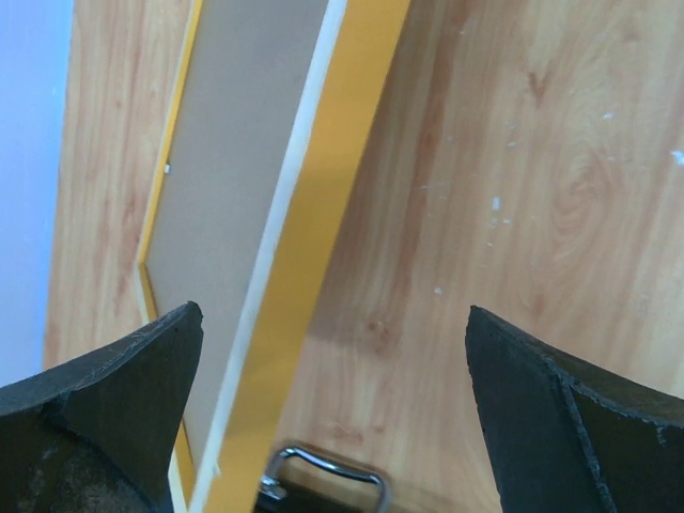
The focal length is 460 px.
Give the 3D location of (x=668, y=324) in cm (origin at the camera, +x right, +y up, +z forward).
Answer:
(18.3, -3.8, 25.9)

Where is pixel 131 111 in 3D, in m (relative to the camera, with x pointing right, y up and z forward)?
(-0.214, 0.147, 0.466)

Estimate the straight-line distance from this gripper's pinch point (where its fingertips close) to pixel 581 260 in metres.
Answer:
0.197

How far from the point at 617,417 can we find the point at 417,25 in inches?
12.28

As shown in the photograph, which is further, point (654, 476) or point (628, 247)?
point (628, 247)

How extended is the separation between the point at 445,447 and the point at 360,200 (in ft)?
0.615

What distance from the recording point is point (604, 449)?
0.073 meters

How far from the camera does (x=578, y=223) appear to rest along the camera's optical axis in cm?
27.8

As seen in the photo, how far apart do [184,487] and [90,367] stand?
0.109 meters

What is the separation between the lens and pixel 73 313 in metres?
0.529

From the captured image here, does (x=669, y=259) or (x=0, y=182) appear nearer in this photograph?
(x=669, y=259)

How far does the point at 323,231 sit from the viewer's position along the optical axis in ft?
0.487

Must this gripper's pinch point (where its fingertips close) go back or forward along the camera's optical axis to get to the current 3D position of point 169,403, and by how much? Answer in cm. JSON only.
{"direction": "back", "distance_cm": 3.2}

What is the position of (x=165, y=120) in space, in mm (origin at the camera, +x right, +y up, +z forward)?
(-171, 132, 444)

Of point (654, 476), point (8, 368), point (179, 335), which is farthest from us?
point (8, 368)

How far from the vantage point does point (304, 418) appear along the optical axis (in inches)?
14.97

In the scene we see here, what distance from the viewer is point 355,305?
0.353m

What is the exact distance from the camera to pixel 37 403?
0.226 ft

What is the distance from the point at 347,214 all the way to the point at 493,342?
0.239 metres

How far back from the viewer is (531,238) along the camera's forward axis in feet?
0.956

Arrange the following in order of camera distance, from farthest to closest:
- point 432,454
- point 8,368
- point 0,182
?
point 8,368 → point 0,182 → point 432,454

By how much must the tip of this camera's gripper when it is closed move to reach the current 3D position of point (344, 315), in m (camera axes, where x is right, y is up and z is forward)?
(0.005, -0.027, 0.209)

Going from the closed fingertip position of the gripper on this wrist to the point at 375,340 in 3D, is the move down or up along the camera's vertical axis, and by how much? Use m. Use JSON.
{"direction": "down", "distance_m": 0.044}

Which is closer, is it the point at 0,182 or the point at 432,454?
the point at 432,454

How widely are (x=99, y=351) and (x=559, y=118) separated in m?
0.279

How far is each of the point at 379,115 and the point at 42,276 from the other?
0.462 meters

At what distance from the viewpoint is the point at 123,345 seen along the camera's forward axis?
4.07 inches
